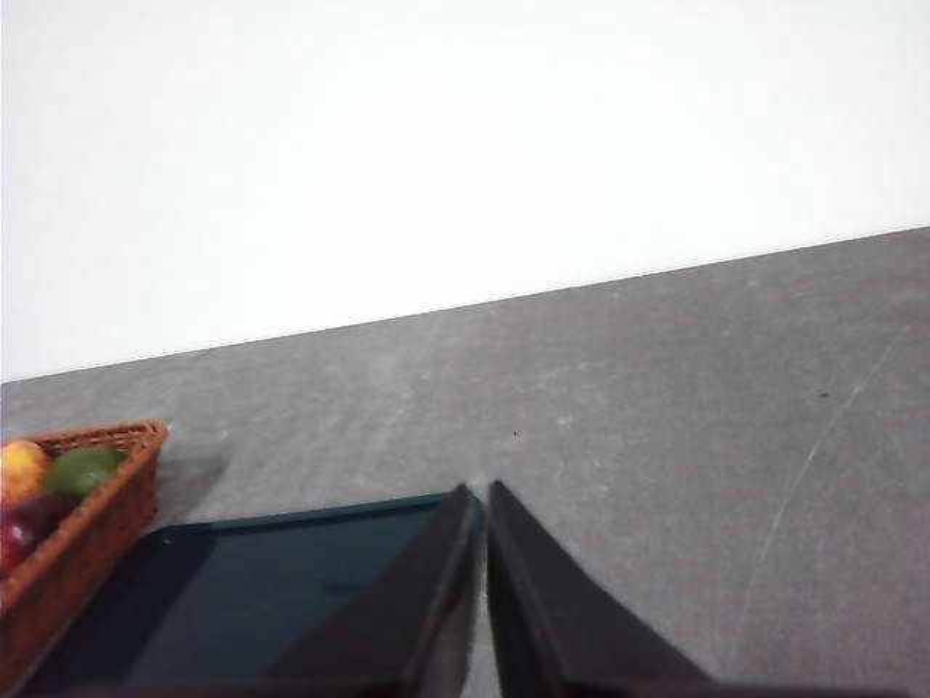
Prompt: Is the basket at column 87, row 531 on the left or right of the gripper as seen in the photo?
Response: left

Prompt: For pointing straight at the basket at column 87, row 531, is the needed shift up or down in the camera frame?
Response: down

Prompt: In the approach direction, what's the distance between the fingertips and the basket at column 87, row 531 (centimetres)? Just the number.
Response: 26.6

